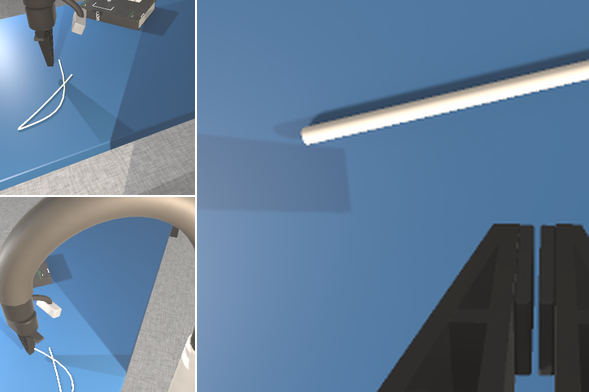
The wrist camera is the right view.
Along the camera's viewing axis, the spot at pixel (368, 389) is 17.7cm out.
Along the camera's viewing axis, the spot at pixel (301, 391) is 18.2cm out.
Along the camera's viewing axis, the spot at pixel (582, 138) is 13.5cm out.
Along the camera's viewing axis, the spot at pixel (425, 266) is 15.7cm out.
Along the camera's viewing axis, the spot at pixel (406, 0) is 13.0cm out.
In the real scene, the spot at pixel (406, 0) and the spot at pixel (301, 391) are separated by 9.7cm, point to point.
